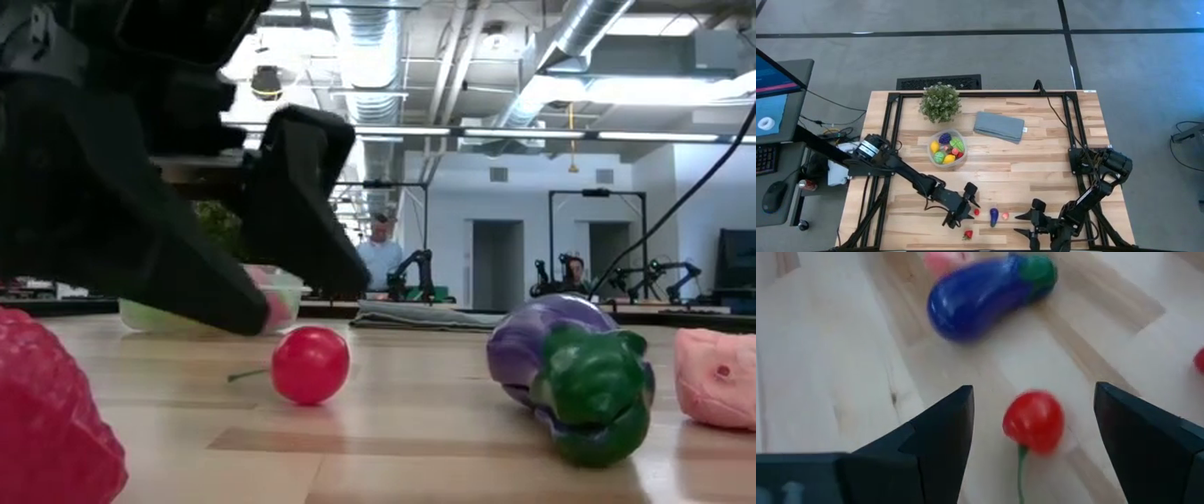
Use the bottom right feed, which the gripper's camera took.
* **pre-approach TCP alignment for the red cherry @ [1033, 421]:** Right by 0.0 in, down by 0.5 in
* **measured depth of the red cherry @ [1033, 421]:** 4.6 in
